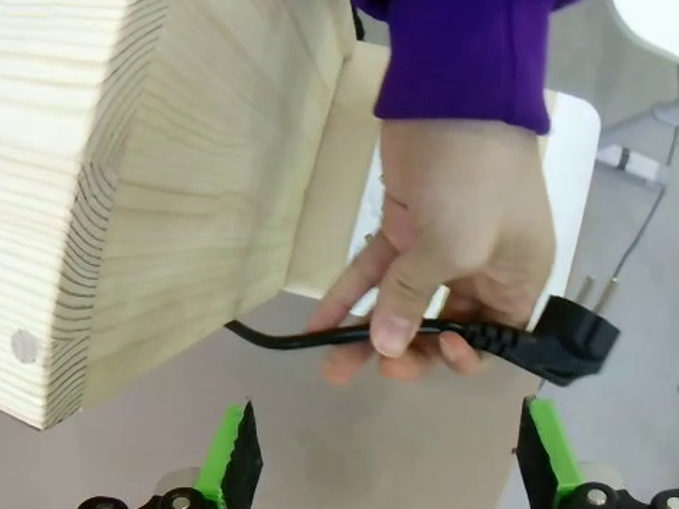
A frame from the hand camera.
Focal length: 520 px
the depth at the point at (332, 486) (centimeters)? It's roughly 44.7 cm from the lens.
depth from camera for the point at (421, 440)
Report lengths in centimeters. I'd estimate 43.8 cm.
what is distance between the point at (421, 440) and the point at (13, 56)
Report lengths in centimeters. They're about 42.5 cm apart.
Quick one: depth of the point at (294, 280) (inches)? Close to 15.4 in.
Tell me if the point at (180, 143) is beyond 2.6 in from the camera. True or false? true
